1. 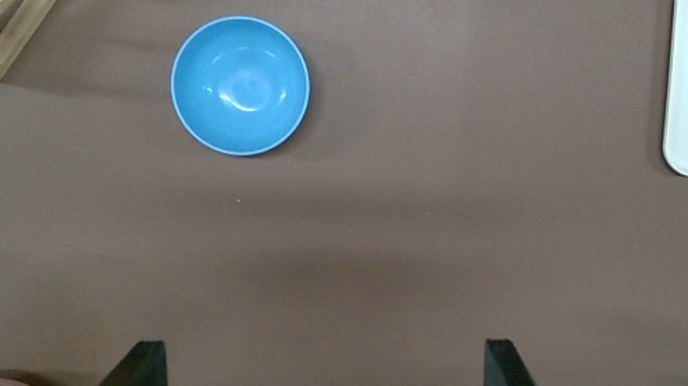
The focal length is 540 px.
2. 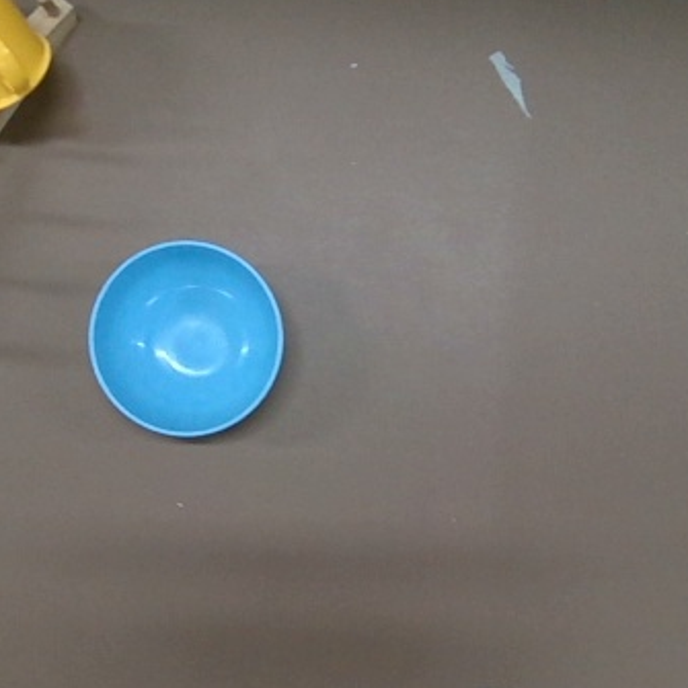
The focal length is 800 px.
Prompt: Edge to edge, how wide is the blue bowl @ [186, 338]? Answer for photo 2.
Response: Approx. 139 millimetres

